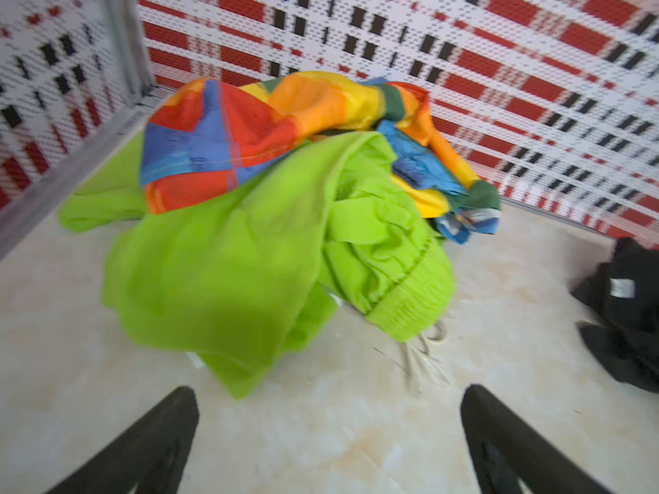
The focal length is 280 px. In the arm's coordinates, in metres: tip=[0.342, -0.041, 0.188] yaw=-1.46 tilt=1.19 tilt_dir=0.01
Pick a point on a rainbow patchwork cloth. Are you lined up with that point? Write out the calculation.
Rainbow patchwork cloth: pixel (220, 131)
Spot straight below the gripper: (273, 460)
Error right in the picture ≈ -0.080 m
Error up in the picture ≈ 0.196 m
Picture right, in the arm's axes = (cos(yaw), sin(yaw)) = (cos(-1.46), sin(-1.46)) = (0.111, -0.994)
Picture up, in the arm's axes = (-sin(yaw), cos(yaw)) = (0.994, 0.111)
Move = error right · picture right + error up · picture up = -0.080 · (0.111, -0.994) + 0.196 · (0.994, 0.111) = (0.186, 0.101) m
Goal = tip + move = (0.342, -0.041) + (0.186, 0.101) = (0.528, 0.060) m
Distance to move = √(0.186² + 0.101²) = 0.212 m
Lined up (within 0.02 m)? 0.212 ≥ 0.02, so no
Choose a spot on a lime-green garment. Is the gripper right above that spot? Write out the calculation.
Lime-green garment: pixel (220, 271)
Spot straight below the gripper: (273, 460)
Error right in the picture ≈ -0.061 m
Error up in the picture ≈ 0.105 m
Picture right, in the arm's axes = (cos(yaw), sin(yaw)) = (cos(-1.46), sin(-1.46)) = (0.111, -0.994)
Picture up, in the arm's axes = (-sin(yaw), cos(yaw)) = (0.994, 0.111)
Move = error right · picture right + error up · picture up = -0.061 · (0.111, -0.994) + 0.105 · (0.994, 0.111) = (0.098, 0.072) m
Goal = tip + move = (0.342, -0.041) + (0.098, 0.072) = (0.440, 0.031) m
Distance to move = √(0.098² + 0.072²) = 0.122 m
Lined up (within 0.02 m)? 0.122 ≥ 0.02, so no
